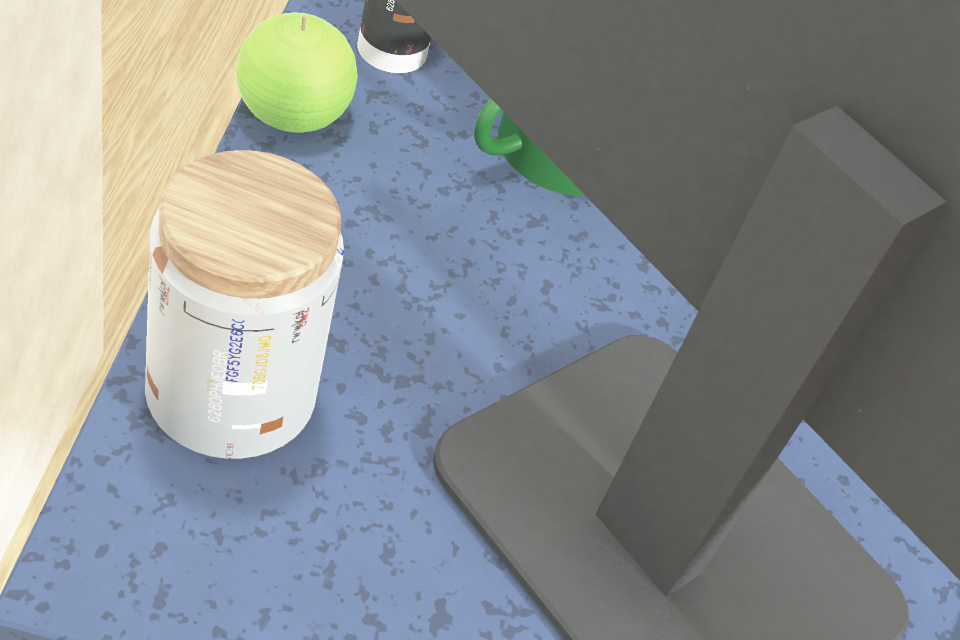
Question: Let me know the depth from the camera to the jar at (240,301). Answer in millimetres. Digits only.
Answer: 595

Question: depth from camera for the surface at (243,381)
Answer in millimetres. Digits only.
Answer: 633

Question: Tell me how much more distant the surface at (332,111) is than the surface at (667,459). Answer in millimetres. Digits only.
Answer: 185

